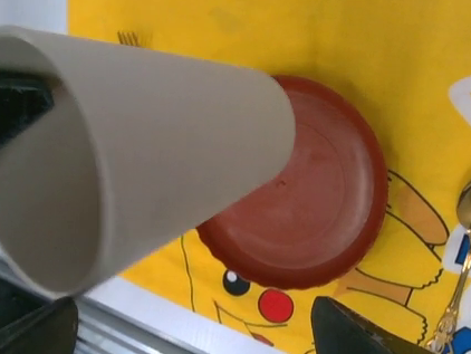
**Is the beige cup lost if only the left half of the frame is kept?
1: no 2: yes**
1

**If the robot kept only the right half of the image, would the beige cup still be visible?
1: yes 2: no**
2

